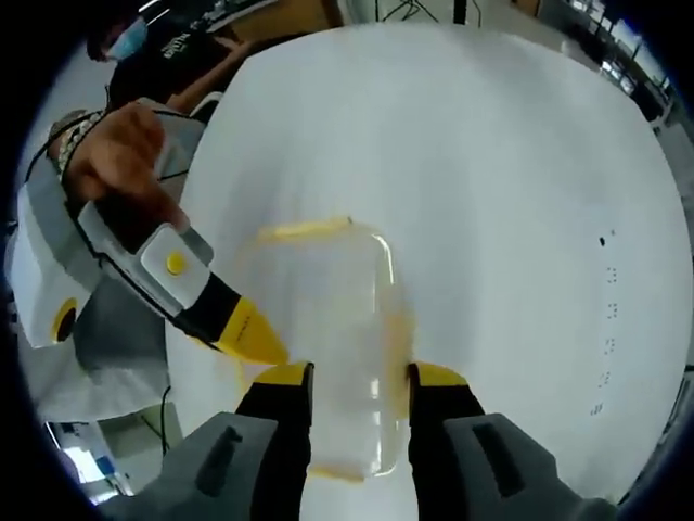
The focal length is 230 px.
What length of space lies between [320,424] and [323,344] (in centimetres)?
9.1

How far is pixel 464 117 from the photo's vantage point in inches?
8.29

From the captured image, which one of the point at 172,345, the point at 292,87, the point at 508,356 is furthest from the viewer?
the point at 292,87

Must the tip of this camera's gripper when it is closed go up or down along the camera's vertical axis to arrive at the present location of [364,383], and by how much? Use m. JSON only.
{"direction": "down", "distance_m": 0.055}

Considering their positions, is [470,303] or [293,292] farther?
[293,292]

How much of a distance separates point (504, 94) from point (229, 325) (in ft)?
1.287

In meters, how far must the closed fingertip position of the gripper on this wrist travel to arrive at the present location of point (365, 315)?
0.074

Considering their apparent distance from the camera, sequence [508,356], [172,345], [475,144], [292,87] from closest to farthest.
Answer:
1. [508,356]
2. [475,144]
3. [172,345]
4. [292,87]

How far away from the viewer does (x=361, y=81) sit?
9.78 inches

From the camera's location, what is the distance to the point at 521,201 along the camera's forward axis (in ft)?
0.607

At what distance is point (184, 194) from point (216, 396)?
30.7cm

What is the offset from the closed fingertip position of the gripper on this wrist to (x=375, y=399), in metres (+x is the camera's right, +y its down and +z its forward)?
(0.007, 0.071, 0.059)

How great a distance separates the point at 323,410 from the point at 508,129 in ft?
1.240

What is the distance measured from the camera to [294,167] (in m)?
0.242

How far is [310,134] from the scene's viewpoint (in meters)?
0.247

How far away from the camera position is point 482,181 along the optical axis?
197 mm

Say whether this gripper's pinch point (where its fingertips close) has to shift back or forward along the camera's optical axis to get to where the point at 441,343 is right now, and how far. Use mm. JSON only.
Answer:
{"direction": "forward", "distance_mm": 56}

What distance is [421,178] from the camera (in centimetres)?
20.9

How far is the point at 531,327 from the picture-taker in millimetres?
166

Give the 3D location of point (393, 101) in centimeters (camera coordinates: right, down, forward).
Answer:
(4.7, -20.3, 23.2)

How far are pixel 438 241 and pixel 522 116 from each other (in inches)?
8.94

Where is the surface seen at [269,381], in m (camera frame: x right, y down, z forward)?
(-0.037, 0.050, 0.084)

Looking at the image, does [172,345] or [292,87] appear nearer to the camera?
[172,345]

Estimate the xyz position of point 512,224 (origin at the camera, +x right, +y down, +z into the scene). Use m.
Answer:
(0.153, -0.039, 0.184)

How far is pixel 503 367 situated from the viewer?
0.166m

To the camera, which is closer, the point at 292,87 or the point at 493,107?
the point at 493,107

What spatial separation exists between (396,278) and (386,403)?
118 mm
